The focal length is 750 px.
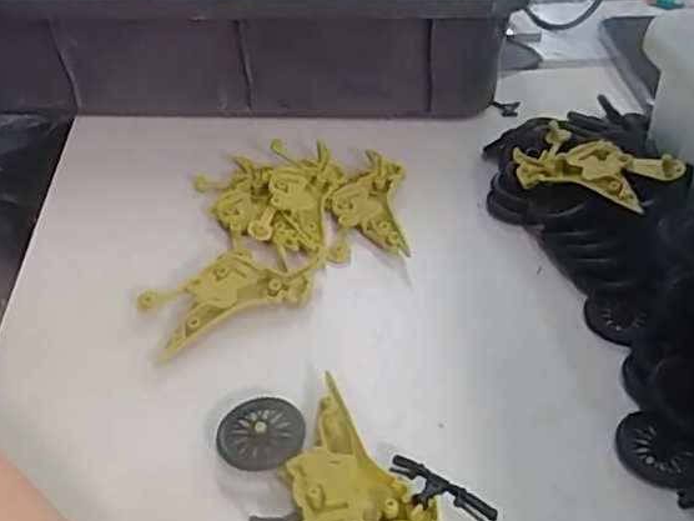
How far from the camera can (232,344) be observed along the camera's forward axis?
1.222 ft

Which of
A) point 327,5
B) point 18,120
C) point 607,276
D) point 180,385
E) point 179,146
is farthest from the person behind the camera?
point 18,120

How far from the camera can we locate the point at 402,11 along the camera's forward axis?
18.77 inches

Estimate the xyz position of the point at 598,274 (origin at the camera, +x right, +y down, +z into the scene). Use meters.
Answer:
(0.132, 0.007, 0.393)

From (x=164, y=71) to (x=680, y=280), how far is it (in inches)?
14.39

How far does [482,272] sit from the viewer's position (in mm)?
420

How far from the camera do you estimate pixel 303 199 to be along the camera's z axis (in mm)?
452

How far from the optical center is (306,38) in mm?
499

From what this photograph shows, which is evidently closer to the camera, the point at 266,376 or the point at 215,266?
the point at 266,376

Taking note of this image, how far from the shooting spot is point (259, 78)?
52.5cm

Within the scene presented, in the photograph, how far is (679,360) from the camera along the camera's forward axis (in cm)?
34.3

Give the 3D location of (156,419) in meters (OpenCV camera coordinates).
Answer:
(-0.087, 0.073, 0.343)

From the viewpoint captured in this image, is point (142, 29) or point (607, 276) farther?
point (142, 29)

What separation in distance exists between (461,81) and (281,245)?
19.1 centimetres

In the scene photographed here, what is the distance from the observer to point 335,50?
1.658ft

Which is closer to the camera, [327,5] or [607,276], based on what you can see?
[607,276]

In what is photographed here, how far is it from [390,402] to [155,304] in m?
0.14

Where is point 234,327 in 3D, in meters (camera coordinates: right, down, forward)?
(-0.057, 0.034, 0.380)

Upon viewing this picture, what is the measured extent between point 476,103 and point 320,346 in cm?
24.9

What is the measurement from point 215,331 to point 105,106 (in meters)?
0.26

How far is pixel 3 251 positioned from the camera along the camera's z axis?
79.9 centimetres

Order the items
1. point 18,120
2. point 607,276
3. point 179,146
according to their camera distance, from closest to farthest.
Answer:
point 607,276 → point 179,146 → point 18,120

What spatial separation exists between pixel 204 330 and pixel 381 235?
0.381 feet
